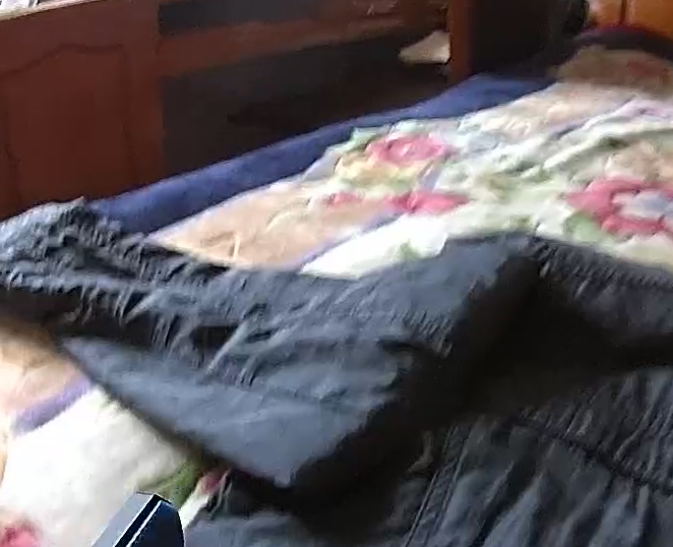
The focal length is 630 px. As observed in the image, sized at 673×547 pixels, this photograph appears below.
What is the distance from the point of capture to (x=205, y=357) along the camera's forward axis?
0.339 metres

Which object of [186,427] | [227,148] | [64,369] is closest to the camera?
[186,427]

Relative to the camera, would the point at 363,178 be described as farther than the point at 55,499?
Yes

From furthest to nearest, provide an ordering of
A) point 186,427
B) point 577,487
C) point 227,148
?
point 227,148 → point 186,427 → point 577,487

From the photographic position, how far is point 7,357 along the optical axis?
38.3 centimetres

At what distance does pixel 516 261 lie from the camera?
33.9cm

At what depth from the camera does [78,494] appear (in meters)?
0.267

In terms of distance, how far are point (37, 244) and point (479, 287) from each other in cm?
33.8

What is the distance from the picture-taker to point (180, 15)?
1.197 meters

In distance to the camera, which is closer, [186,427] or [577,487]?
[577,487]

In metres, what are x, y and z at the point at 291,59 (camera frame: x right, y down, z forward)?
(-0.127, -0.537, 1.522)

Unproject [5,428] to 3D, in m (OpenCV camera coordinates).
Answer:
(-0.191, 0.081, 0.312)

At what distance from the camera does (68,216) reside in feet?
1.568

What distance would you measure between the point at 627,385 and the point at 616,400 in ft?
0.047

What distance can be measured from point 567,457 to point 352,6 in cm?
147.8

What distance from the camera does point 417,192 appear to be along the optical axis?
23.95 inches

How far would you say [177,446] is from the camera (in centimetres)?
29.8

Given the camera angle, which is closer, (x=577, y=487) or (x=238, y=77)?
(x=577, y=487)

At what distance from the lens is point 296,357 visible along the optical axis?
308mm

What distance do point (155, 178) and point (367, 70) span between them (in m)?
0.713

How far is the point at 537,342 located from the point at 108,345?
253 millimetres

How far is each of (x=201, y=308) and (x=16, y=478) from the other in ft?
0.493

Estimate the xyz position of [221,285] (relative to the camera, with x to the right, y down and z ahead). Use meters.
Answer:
(-0.081, 0.007, 0.433)
